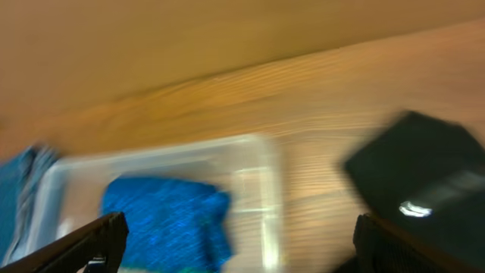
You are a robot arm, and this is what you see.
If the goal is clearance from the container at column 231, row 162, is the correct sideways move for the gripper right or left? Right
Must the sparkly blue cloth at column 174, row 208 travel right to line up horizontally with the gripper, which stays where it is? Yes
From the sparkly blue cloth at column 174, row 208, which vertical direction in the image leads to the container at column 231, row 162? Say up or down. Up
